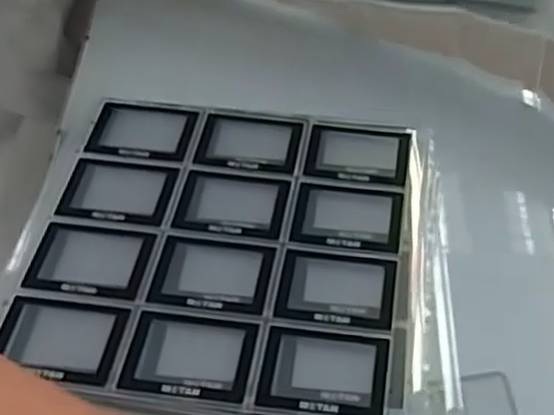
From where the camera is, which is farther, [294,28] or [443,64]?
[294,28]

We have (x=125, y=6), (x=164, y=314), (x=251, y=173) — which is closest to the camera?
(x=164, y=314)

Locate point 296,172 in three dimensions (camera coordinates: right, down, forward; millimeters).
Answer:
(18, -29, 616)

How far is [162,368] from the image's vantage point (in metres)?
0.521

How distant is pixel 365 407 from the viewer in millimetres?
493

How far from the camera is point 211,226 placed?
1.935 feet

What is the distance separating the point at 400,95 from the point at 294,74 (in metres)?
0.126

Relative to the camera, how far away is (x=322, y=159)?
630mm

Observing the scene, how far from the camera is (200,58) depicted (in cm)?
87.1

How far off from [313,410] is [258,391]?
40 mm

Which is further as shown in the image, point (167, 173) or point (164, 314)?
point (167, 173)

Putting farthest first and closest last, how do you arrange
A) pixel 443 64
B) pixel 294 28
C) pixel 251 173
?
1. pixel 294 28
2. pixel 443 64
3. pixel 251 173

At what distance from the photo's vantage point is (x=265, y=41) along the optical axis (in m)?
0.821

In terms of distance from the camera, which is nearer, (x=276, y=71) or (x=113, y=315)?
(x=113, y=315)

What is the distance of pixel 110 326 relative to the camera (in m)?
0.550

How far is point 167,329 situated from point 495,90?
379mm

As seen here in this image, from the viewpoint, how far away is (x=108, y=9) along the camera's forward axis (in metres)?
0.887

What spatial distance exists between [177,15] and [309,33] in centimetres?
16.5

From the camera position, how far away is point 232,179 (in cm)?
62.3

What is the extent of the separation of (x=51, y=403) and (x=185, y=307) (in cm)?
17.8

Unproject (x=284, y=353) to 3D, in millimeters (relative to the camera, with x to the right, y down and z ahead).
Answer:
(7, 101, 523)

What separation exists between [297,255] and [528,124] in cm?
27.2

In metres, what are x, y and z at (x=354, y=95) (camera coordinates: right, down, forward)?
(0.083, -0.117, 0.786)
